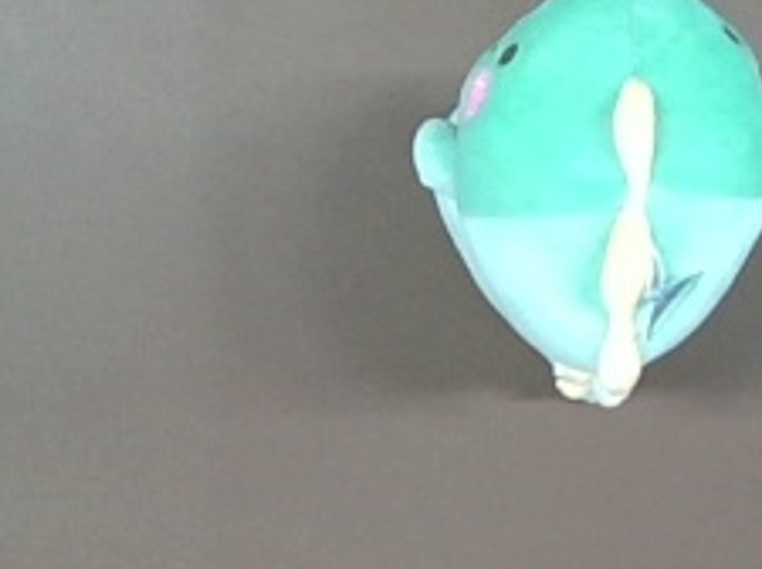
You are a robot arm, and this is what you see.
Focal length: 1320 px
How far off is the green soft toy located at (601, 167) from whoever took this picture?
Around 38.4 centimeters

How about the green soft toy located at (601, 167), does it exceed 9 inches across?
No

